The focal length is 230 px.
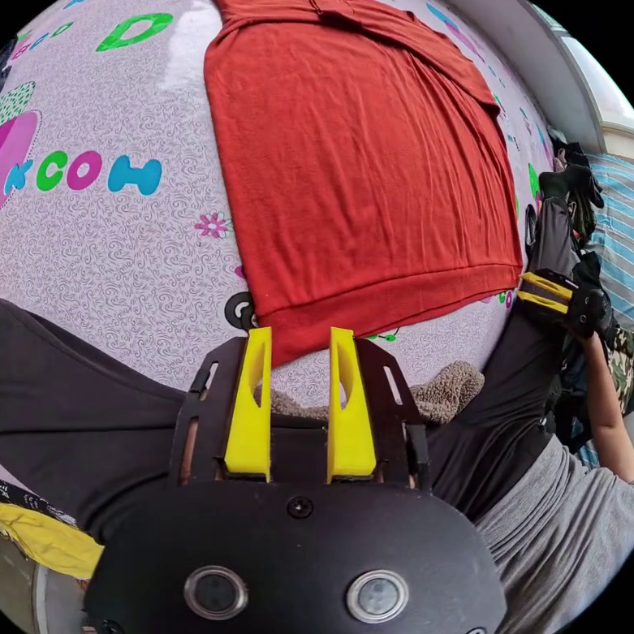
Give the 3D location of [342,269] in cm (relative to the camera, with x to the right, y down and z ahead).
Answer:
(2.5, -4.6, 21.8)

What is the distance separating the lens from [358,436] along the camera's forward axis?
69 mm

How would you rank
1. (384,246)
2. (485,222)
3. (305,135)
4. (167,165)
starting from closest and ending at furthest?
(167,165), (305,135), (384,246), (485,222)

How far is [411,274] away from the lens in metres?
0.25

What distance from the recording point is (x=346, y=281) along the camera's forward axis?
0.726 feet

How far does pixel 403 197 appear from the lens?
232 millimetres

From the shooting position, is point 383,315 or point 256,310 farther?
point 383,315

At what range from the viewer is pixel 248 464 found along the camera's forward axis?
0.06 m

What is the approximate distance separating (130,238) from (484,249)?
465mm

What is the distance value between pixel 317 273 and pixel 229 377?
14.3 centimetres

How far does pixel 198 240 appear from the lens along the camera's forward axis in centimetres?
16.4

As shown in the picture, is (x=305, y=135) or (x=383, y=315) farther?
(x=383, y=315)

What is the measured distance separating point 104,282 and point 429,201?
35.3cm

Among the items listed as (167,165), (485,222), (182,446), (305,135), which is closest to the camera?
(182,446)

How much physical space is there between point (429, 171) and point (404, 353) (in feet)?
0.78

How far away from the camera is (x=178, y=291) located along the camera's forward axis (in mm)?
165

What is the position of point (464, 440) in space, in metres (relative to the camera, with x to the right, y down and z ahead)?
(0.214, 0.168, 0.257)

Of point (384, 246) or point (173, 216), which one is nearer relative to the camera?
point (173, 216)

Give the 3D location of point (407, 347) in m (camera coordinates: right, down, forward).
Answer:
(0.119, 0.037, 0.285)

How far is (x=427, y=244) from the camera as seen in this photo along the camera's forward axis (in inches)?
10.10

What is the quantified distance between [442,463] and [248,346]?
0.906 feet

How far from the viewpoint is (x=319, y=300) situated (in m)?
0.21

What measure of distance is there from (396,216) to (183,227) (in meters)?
0.21
